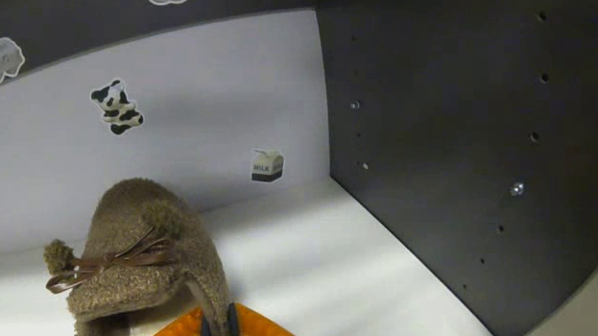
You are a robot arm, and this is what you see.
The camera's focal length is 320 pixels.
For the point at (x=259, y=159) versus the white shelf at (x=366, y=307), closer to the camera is the white shelf at (x=366, y=307).
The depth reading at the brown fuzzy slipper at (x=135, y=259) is 12 cm.
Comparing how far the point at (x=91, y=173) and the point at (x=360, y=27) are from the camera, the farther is the point at (x=91, y=173).
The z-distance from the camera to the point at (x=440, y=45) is 16 cm.
